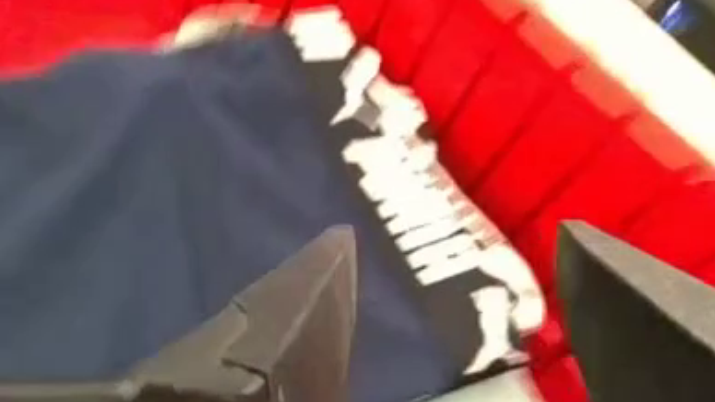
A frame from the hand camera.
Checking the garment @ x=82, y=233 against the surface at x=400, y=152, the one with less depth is the garment @ x=82, y=233.
